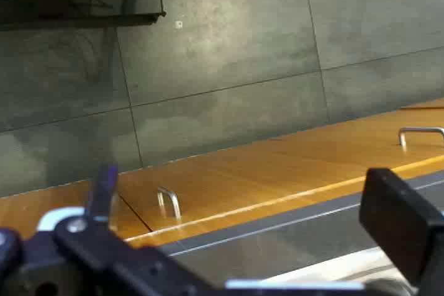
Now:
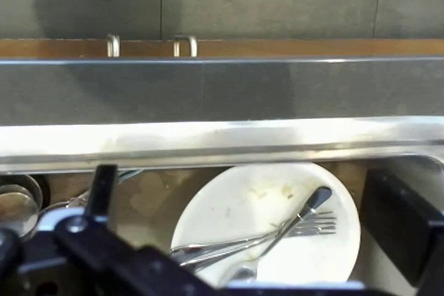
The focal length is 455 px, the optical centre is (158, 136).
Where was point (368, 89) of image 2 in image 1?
[323, 239]
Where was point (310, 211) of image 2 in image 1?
out of view
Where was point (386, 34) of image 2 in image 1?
[339, 115]
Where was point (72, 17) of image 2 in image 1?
[57, 161]
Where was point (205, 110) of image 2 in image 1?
hidden
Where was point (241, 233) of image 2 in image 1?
out of view
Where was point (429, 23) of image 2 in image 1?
[374, 98]
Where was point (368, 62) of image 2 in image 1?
[317, 219]
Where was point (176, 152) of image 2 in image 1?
out of view
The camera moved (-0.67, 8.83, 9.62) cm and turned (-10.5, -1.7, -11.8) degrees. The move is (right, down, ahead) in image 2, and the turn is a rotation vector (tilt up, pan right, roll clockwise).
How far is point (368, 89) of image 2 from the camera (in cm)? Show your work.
In image 1: (323, 239)
Lens distortion: small
Without the rotation = (323, 239) rotated by (10.5, 1.7, 11.8) degrees = (317, 187)
Shift in y = 187 − 89 = 98 px
Pixels from centre = 187 − 136 = 51 px
Depth = (focal length × move down − pixels from centre × move ahead) ÷ shift = (455 × 8.83 − 51 × 9.62) ÷ 98 = (4017.65 − 490.62) ÷ 98 = 3527.03 ÷ 98 = 36.0 cm
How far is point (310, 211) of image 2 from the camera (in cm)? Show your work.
In image 1: out of view, so can't triangulate
Depth by eye ≈ 51.7 cm
